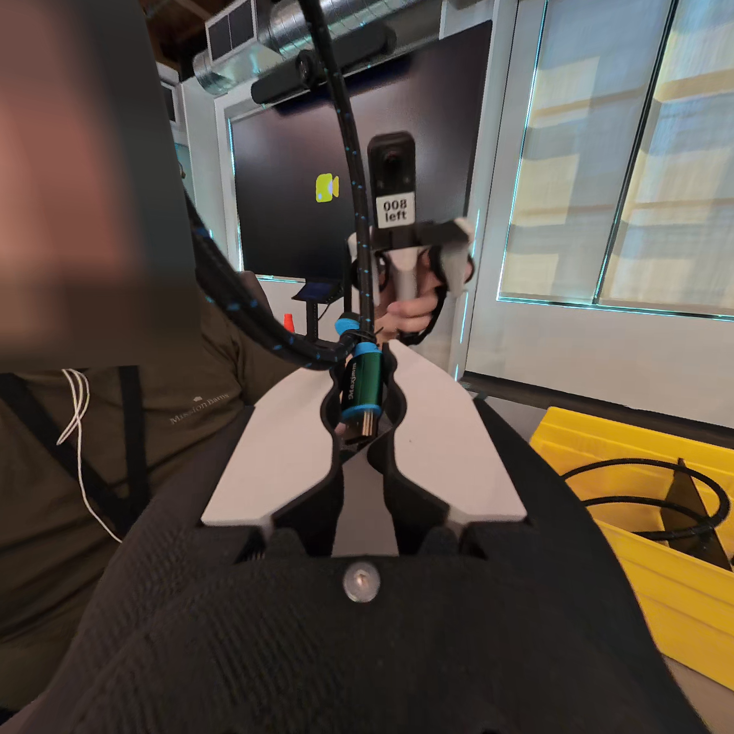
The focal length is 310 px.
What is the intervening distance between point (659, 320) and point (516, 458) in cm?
289.2

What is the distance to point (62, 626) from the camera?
0.925 ft

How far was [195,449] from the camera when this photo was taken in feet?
1.20

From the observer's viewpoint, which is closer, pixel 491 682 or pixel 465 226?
pixel 491 682

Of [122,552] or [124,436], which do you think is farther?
[124,436]

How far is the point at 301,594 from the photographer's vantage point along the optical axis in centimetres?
4.9

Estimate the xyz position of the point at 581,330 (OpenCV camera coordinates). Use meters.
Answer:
(1.673, -0.288, 2.404)

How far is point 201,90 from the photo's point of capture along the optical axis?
11.134ft

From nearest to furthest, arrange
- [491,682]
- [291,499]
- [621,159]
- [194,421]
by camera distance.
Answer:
1. [491,682]
2. [291,499]
3. [194,421]
4. [621,159]

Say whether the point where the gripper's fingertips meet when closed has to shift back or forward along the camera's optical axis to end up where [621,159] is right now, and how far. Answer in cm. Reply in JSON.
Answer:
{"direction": "forward", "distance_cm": 196.8}

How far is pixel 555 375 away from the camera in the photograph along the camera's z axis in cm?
257.1

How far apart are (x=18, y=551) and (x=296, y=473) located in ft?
1.15

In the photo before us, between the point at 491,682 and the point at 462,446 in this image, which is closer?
the point at 491,682

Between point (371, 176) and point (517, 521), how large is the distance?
0.32m

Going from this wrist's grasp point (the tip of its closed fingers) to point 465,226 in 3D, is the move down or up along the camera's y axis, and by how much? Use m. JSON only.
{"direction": "up", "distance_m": 0.085}

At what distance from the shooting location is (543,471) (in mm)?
73

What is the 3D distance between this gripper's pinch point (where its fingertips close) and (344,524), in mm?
278

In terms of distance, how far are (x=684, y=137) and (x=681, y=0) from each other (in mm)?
743

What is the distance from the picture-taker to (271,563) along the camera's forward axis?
0.05m

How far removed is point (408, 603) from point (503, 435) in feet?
0.17

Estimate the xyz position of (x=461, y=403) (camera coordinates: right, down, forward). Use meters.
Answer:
(0.029, 0.011, 0.094)

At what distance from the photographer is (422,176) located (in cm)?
136.7

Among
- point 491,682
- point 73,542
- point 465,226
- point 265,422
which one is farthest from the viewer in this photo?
point 73,542

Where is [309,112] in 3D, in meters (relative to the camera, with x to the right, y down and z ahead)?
(-0.321, -1.415, 1.716)

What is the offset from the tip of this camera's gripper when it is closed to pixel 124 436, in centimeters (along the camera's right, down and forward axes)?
(-24.5, 7.7, 16.8)

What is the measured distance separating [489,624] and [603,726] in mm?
14

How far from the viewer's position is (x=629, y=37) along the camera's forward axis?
6.446ft
